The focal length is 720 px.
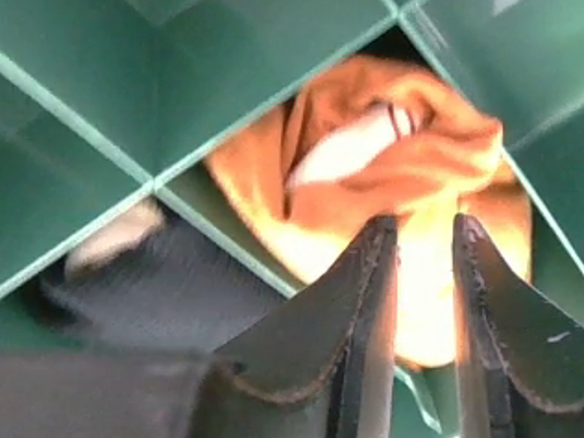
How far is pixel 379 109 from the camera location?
0.509 ft

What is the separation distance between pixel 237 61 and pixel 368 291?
0.245 ft

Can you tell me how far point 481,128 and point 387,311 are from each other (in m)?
0.060

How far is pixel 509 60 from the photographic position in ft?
0.719

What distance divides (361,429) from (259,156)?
0.291 feet

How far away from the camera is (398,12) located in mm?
133

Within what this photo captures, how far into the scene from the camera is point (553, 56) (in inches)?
8.65

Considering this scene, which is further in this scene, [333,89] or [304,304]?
[333,89]

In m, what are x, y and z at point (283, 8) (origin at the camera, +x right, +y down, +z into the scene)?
(-0.002, -0.047, 0.161)

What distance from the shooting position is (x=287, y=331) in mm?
90

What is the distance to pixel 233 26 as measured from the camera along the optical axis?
171 mm

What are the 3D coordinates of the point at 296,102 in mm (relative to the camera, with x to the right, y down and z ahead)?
(1, -25, 158)

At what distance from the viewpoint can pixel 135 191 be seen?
0.504ft

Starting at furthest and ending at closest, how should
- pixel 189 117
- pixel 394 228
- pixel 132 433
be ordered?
pixel 189 117
pixel 394 228
pixel 132 433

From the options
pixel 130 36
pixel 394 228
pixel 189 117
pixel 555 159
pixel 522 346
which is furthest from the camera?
pixel 555 159

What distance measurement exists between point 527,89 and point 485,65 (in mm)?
20

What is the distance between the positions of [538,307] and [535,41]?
148 millimetres

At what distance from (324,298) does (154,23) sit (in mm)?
121

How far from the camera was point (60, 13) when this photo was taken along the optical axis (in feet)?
0.517

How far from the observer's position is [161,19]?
0.195 metres

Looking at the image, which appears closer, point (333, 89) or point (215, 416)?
point (215, 416)

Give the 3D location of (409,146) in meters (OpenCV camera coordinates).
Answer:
(0.025, -0.015, 0.153)

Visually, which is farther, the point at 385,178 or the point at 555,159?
the point at 555,159
